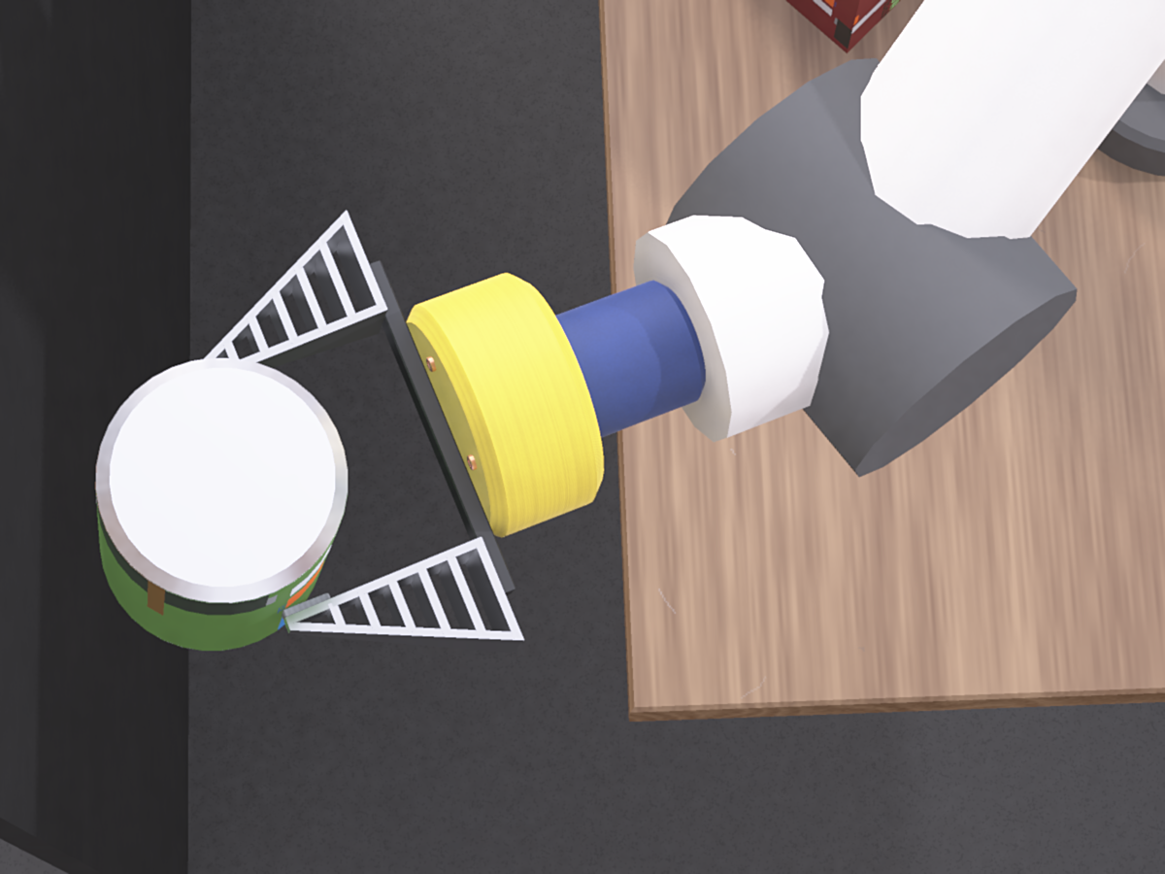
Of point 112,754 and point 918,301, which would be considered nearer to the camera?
point 918,301

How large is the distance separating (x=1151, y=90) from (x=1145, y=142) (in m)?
0.025

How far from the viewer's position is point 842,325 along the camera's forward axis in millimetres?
814

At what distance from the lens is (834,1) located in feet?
3.865

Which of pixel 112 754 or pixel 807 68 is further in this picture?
pixel 112 754

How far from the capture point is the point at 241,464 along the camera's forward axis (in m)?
0.752

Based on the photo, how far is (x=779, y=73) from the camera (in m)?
1.211

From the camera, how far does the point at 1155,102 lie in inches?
46.04

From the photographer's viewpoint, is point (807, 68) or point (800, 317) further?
point (807, 68)

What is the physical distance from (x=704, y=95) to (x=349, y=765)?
2.991 feet

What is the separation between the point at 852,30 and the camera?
1.188 metres

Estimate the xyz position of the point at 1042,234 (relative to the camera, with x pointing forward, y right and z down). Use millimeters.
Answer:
(1189, 215, -95)

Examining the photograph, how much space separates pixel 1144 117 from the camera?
116.7cm

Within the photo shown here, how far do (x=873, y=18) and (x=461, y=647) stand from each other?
50.1 cm

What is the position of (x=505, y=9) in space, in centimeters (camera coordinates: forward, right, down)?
(215.2, -6.5, -36.1)

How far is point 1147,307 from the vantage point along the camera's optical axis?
118.0cm

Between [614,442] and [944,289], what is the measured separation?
4.095ft
